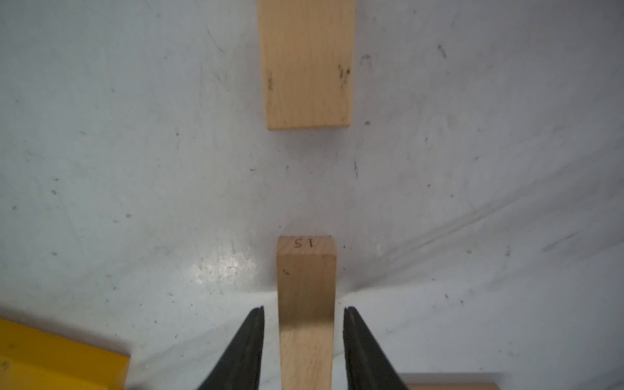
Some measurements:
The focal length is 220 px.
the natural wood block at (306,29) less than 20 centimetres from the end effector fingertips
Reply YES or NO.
YES

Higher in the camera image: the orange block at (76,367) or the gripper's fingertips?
the gripper's fingertips

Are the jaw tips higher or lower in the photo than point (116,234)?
lower

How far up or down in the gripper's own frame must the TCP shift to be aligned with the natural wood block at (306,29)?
10.1 centimetres up

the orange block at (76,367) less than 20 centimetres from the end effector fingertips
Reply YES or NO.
YES

